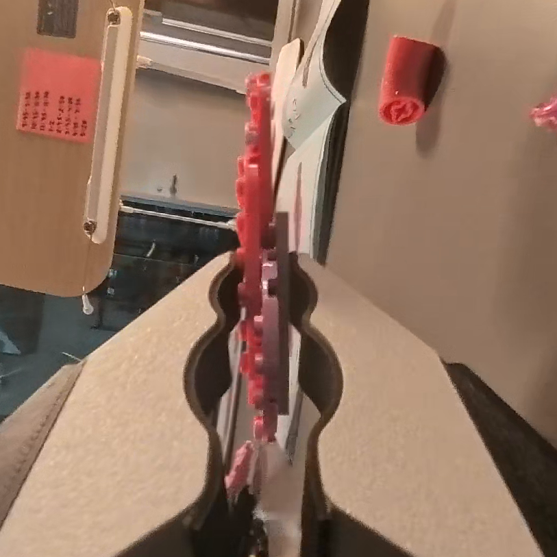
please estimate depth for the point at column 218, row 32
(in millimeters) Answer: 4568mm.
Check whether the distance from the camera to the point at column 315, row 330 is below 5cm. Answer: No.
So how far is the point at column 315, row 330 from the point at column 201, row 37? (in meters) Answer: 4.856m.
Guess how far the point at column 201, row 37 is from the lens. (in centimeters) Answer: 453.6cm.
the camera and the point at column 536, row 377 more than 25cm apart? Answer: No.
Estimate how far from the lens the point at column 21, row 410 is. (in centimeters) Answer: 8.4cm.
